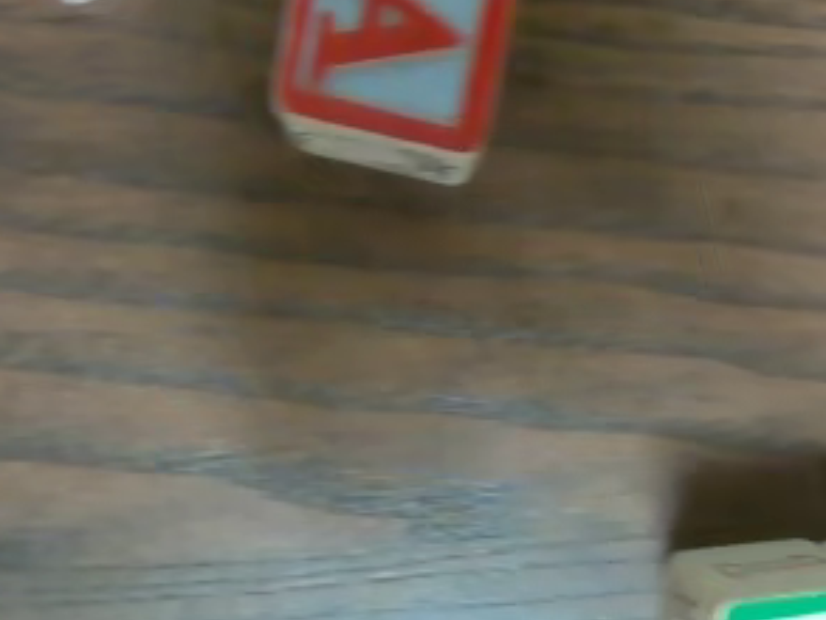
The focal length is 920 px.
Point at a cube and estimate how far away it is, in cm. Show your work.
Location: (396, 46)
Edges: (283, 27), (502, 67)
Span in the image = sqrt((502 - 283)**2 + (67 - 27)**2) = 223 px
True span ~ 3.0 cm
Depth = focal length * true span / span in the image = 920 * 3.0 / 223 = 12.4 cm
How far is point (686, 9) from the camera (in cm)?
15.9
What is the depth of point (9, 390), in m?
0.15
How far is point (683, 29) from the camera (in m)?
0.16
